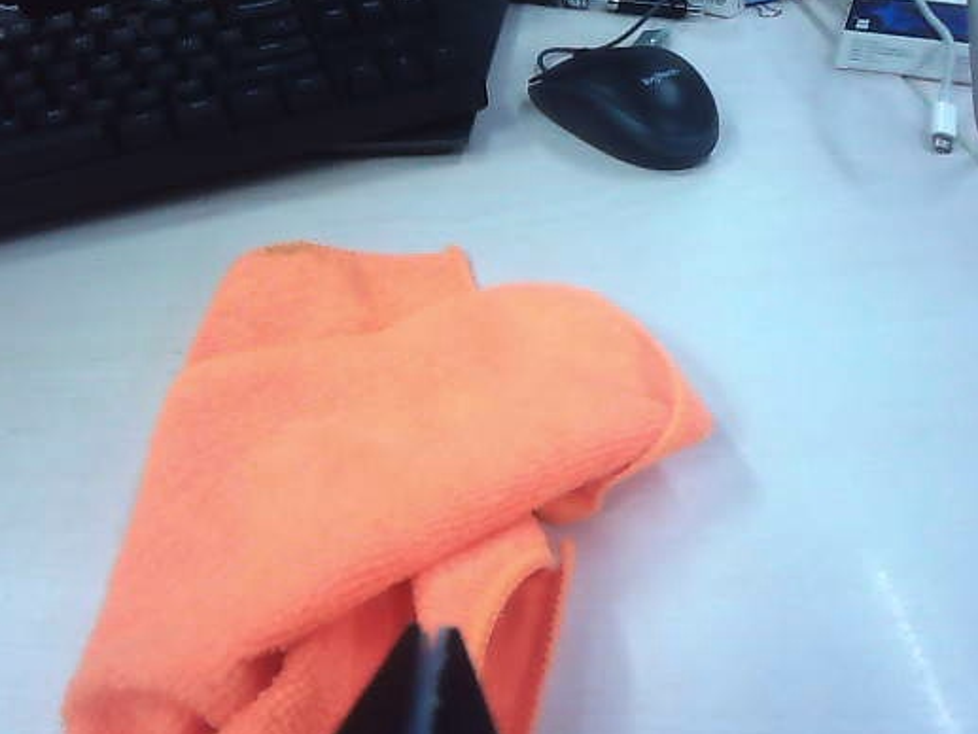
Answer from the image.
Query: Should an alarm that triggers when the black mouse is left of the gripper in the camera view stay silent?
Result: Yes
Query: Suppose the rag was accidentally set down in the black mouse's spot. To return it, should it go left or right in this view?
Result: Left
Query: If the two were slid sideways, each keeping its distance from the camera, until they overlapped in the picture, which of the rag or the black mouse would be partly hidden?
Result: The black mouse
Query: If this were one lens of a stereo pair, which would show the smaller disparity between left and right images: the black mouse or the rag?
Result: The black mouse
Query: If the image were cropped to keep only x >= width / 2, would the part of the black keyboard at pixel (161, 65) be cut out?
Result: Yes
